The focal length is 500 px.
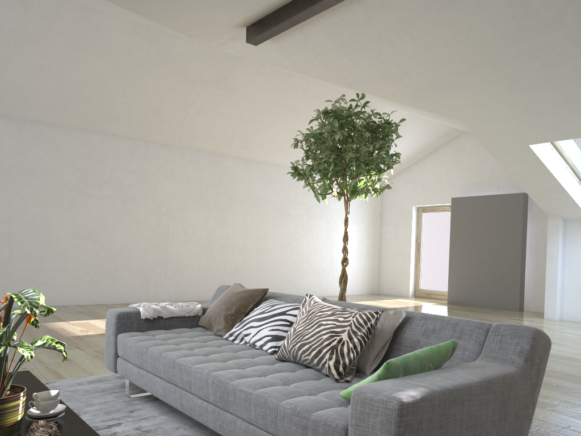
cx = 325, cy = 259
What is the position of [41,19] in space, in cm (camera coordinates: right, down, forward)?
(-327, -277, 581)

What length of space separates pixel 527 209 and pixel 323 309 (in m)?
8.21

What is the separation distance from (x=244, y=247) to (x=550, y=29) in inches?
264

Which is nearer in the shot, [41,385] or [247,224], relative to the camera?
[41,385]

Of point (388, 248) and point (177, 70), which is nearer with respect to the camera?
point (177, 70)

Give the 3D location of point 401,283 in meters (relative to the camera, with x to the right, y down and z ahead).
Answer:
(1.84, 0.56, 12.06)

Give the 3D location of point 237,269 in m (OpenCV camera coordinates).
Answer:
(-1.73, 0.19, 9.90)

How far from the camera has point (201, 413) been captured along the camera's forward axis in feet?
7.61

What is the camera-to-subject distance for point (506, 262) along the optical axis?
31.9 feet

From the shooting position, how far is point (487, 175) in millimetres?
10398

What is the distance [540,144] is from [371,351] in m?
5.65

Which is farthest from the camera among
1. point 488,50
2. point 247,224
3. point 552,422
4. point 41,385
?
point 247,224

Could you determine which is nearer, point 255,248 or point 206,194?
point 206,194

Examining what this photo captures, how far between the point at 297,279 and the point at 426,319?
28.2ft

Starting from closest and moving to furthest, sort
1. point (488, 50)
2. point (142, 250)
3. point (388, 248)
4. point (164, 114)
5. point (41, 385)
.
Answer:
point (41, 385)
point (488, 50)
point (164, 114)
point (142, 250)
point (388, 248)

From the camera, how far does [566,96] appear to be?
18.2 feet

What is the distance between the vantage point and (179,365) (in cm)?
248

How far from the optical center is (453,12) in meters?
4.94

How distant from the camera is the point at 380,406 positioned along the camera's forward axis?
1.49 metres

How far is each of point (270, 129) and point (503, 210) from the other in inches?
185

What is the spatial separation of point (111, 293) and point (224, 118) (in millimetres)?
3470

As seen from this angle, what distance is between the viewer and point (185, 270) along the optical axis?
9.18 m

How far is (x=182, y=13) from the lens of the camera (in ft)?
15.9
